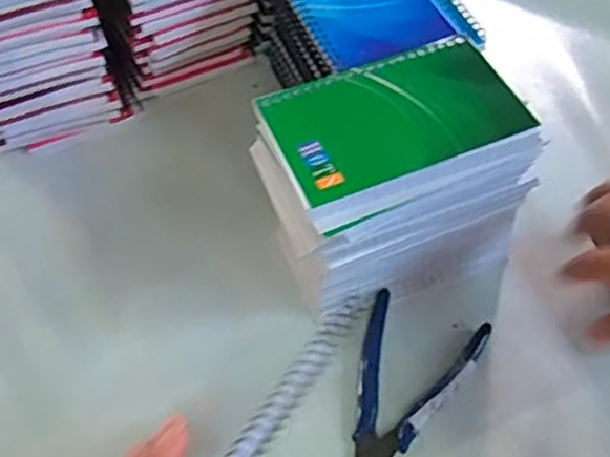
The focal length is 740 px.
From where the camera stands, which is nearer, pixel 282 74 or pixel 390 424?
pixel 390 424

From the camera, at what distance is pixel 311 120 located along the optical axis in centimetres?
38.2

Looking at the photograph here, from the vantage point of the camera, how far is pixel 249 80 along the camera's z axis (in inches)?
22.59

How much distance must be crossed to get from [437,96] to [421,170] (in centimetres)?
5.2

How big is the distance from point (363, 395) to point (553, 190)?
8.09 inches

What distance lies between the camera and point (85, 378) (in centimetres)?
43.5

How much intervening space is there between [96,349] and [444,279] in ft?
0.714

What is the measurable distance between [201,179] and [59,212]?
0.321ft

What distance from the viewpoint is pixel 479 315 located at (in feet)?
1.483

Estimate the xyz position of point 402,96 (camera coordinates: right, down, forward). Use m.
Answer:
(0.053, -0.071, 0.391)

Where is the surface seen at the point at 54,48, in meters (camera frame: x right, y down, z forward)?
(-0.167, -0.120, 0.491)

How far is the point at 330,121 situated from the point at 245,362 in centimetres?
15.9

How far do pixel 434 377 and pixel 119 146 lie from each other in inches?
10.90

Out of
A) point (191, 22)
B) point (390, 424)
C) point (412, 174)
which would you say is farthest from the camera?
point (191, 22)

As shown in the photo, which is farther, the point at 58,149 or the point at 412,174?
the point at 58,149

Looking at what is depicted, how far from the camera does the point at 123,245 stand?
1.602 feet

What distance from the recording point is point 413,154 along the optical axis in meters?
0.368

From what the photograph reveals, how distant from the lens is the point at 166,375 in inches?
17.26

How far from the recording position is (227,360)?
447 millimetres

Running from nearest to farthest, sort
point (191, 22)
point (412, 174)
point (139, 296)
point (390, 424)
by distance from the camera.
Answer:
1. point (412, 174)
2. point (390, 424)
3. point (139, 296)
4. point (191, 22)

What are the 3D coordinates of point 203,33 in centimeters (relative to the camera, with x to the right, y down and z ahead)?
(-7.5, -14.4, 54.0)

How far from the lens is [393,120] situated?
381 millimetres
